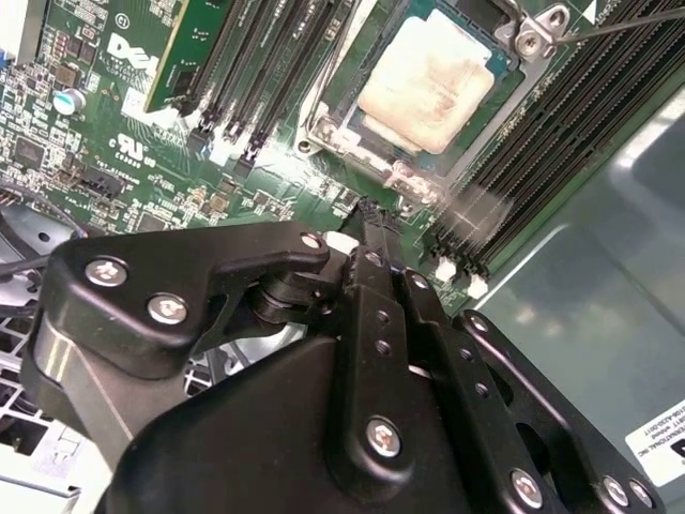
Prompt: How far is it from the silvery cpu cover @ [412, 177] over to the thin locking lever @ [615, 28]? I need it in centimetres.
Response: 9.4 cm

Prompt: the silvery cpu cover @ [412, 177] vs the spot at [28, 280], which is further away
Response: The spot at [28, 280]

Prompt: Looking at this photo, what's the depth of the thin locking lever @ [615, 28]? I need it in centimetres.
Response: 16.0 cm

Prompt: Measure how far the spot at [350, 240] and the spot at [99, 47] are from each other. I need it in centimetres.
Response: 12.5 cm

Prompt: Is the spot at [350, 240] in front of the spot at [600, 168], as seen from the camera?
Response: Yep

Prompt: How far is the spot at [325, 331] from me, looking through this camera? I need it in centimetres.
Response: 10.2 cm

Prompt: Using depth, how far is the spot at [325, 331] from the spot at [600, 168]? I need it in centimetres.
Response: 16.1 cm

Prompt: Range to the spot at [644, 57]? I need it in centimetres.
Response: 16.5 cm

